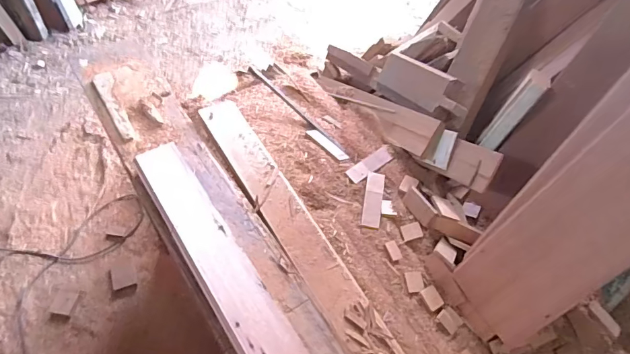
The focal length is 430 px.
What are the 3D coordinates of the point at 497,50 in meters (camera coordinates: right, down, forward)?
(0.477, -0.331, 1.124)

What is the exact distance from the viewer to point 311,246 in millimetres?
960

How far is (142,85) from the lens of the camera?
1.15 meters

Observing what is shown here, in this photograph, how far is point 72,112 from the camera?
1.95m

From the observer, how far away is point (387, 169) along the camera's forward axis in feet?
3.86

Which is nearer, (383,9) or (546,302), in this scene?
(546,302)

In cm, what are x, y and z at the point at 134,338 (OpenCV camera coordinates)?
(-59.9, 53.7, 143.4)

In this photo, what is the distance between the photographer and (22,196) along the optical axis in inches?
67.42

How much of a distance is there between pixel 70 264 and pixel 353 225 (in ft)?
3.59

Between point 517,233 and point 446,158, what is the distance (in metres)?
0.29

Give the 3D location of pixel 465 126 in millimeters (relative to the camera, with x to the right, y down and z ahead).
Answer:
(417, -141, 1195)

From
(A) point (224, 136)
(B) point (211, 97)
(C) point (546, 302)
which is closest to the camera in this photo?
(C) point (546, 302)

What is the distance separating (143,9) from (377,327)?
222.9 cm

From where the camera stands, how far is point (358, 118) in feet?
4.36

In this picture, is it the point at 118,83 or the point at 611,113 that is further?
the point at 118,83

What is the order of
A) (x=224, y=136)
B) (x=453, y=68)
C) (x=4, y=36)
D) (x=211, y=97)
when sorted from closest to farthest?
(x=224, y=136) < (x=453, y=68) < (x=211, y=97) < (x=4, y=36)

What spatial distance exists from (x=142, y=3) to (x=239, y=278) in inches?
83.68

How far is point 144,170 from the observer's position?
958 millimetres

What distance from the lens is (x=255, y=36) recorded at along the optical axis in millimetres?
2303

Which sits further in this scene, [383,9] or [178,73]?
[383,9]

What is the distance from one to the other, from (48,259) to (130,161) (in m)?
0.81

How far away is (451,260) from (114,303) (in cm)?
114.1

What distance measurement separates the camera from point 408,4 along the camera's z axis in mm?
2513
